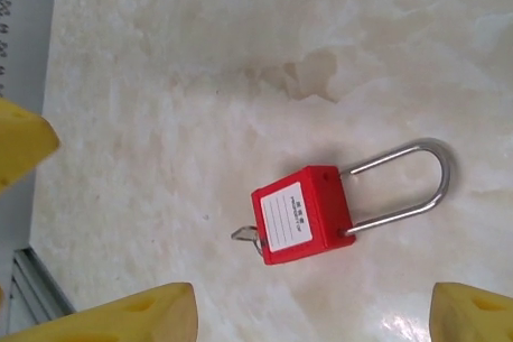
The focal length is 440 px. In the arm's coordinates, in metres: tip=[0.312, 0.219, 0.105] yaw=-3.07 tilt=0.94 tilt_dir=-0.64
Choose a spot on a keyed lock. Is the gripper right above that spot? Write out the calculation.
Keyed lock: at (301, 211)
Where the gripper would land: (500, 254)
Offset right in the image ≈ -0.081 m
Offset up in the image ≈ 0.013 m
Image right, in the arm's axes = (cos(yaw), sin(yaw)) = (cos(-3.07), sin(-3.07)) = (-0.997, -0.072)
Image up, in the arm's axes = (-sin(yaw), cos(yaw)) = (0.072, -0.997)
Move = offset right × image right + offset up × image up = -0.081 × (-0.997, -0.072) + 0.013 × (0.072, -0.997) = (0.082, -0.007) m
New position = tip + move = (0.312, 0.219) + (0.082, -0.007) = (0.394, 0.212) m
Distance to move = √(0.082² + (-0.007)²) = 0.082 m
Lined up (within 0.02 m)? 0.082 ≥ 0.02, so no
